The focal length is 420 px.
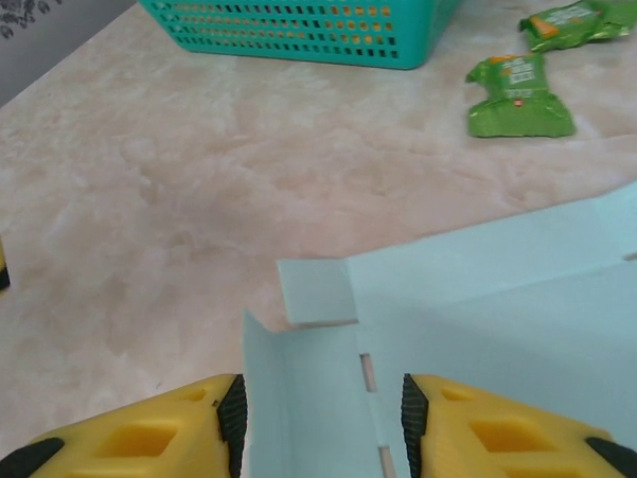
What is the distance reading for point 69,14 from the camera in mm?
567

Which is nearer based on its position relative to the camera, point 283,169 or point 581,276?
point 581,276

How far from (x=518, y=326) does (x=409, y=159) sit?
0.445 feet

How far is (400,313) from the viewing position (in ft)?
0.749

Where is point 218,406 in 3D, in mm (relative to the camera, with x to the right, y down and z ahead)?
(-18, 30, 74)

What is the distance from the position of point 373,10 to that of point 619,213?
0.214 meters

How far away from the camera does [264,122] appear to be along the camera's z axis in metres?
0.356

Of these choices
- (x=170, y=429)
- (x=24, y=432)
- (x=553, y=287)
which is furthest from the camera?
(x=24, y=432)

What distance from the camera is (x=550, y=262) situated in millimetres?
225

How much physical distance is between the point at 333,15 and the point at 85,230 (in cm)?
25.7

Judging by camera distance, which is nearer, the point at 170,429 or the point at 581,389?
the point at 170,429

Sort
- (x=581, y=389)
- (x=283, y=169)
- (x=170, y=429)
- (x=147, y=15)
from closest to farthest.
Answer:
(x=170, y=429) < (x=581, y=389) < (x=283, y=169) < (x=147, y=15)

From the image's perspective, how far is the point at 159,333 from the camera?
0.840 ft

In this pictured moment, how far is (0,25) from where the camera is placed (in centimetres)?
51.0

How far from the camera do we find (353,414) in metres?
0.203

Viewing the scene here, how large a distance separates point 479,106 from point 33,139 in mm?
430

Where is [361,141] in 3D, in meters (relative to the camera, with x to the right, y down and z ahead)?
(0.033, -0.074, 0.314)

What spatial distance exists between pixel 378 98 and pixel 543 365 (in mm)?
234

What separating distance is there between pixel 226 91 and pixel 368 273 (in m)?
0.249

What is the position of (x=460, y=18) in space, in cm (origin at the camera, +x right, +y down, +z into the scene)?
(13.1, -20.4, 38.1)

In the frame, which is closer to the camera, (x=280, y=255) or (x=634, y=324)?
(x=634, y=324)

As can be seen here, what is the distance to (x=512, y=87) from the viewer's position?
0.282 metres

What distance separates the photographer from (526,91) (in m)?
0.281
